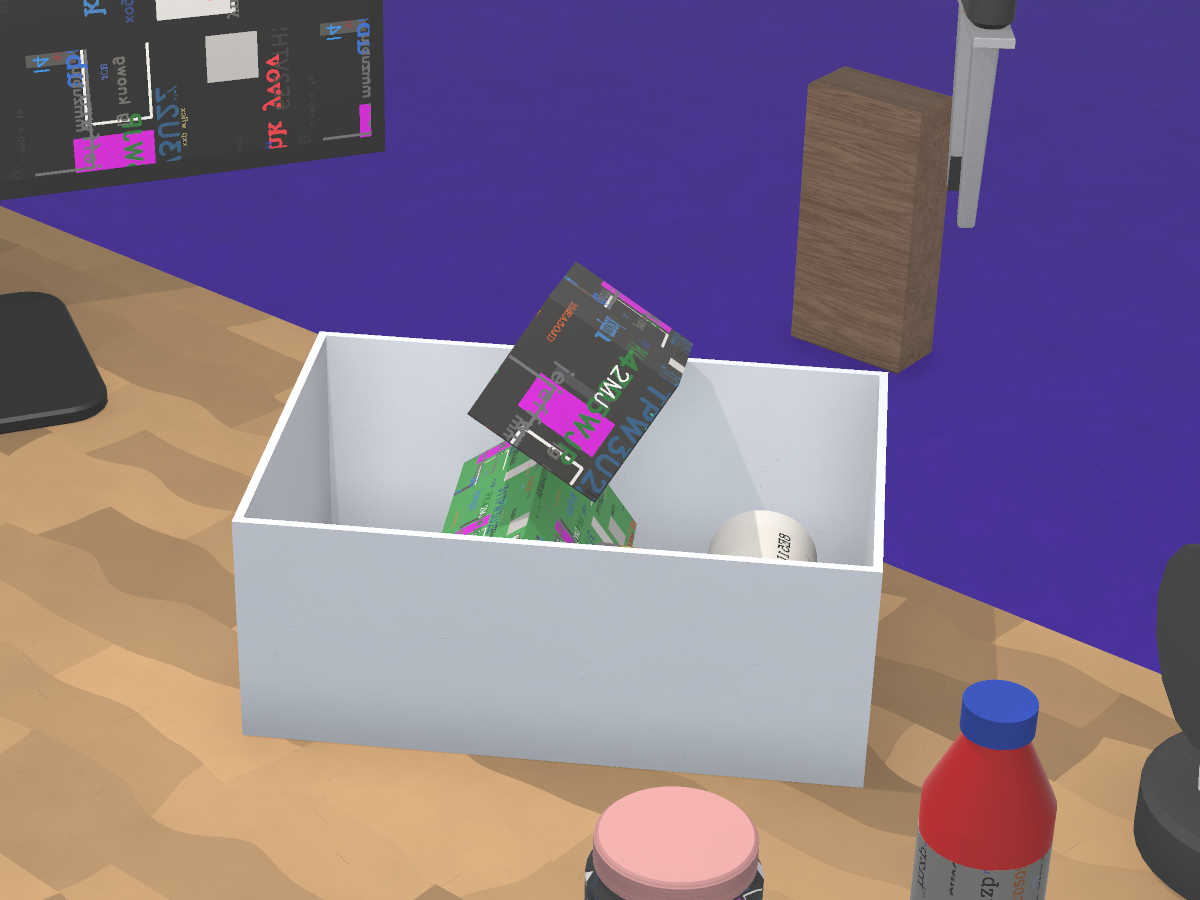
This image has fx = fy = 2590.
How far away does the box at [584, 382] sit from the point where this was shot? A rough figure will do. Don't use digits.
one hundred twenty-two centimetres

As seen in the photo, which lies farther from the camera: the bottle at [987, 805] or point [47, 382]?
point [47, 382]

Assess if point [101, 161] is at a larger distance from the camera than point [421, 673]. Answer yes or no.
yes

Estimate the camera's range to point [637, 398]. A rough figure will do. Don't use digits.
one hundred twenty-two centimetres

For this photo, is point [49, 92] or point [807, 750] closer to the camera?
point [807, 750]

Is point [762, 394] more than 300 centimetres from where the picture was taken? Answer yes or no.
no

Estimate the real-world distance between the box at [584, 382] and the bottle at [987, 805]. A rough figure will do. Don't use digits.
thirty centimetres

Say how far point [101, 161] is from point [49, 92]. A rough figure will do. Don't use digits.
five centimetres

